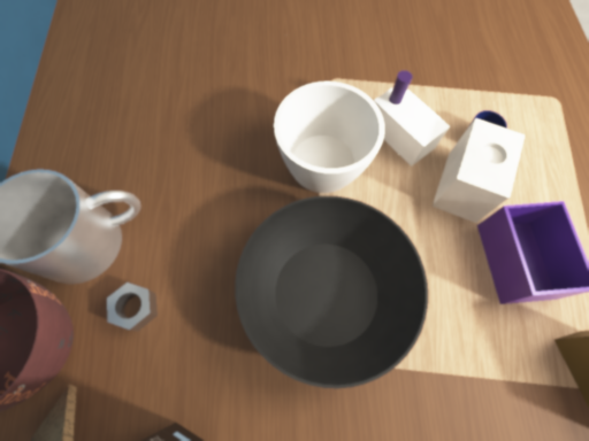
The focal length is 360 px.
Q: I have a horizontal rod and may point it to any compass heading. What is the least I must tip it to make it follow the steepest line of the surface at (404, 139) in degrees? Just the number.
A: 90
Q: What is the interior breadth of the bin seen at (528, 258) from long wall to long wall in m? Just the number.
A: 0.053
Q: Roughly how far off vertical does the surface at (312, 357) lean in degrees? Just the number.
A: 39
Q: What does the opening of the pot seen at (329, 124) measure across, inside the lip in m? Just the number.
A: 0.098
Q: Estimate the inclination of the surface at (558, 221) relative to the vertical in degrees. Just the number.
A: 0
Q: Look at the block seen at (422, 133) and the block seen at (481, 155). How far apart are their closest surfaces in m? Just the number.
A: 0.017
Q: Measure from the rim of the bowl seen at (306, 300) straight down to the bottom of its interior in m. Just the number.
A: 0.049
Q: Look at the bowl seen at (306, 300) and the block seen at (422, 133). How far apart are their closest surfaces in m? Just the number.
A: 0.097
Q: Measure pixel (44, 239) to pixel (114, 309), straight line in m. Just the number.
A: 0.121
